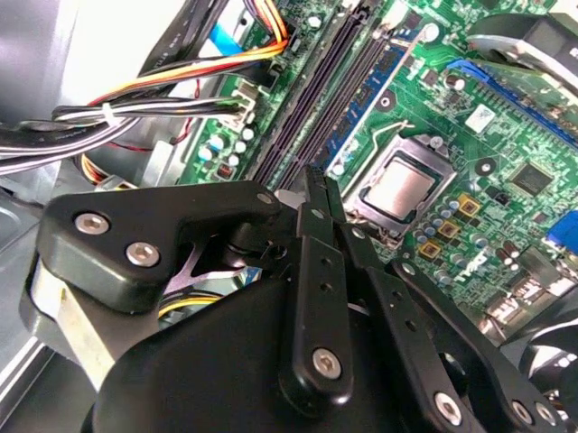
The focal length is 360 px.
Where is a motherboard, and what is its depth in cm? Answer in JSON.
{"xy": [424, 103], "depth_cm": 19.5}
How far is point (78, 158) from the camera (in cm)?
18.1
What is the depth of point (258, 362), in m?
0.068
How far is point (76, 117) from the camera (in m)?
0.146
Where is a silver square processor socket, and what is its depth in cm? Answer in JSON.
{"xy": [402, 187], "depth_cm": 21.3}
